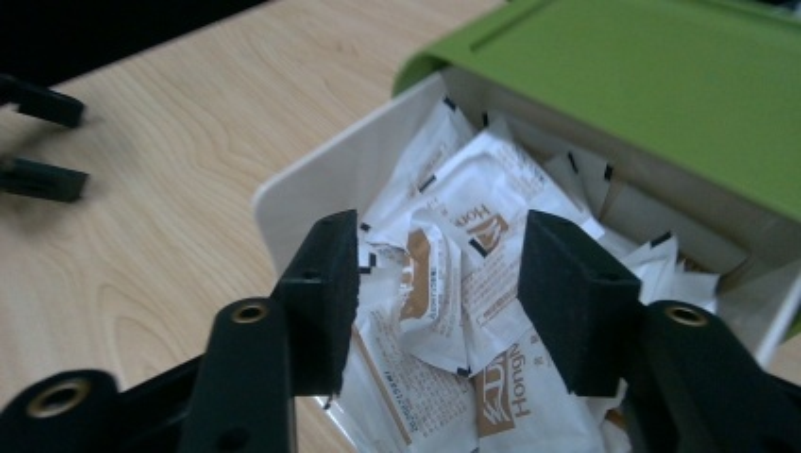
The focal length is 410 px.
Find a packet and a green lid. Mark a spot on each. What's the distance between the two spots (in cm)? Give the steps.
Packet: at (431, 329), depth ≈ 14.9 cm
Green lid: at (675, 72), depth ≈ 15.0 cm
Gap across the image ≈ 13.0 cm
Depth gap = 15.0 − 14.9 = 0.1 cm
Distance = √(gap across the image² + depth gap²) = √(13.0² + 0.1²) = 13.0 cm
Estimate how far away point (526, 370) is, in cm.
14.6
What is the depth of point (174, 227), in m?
0.271
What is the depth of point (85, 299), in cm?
23.8
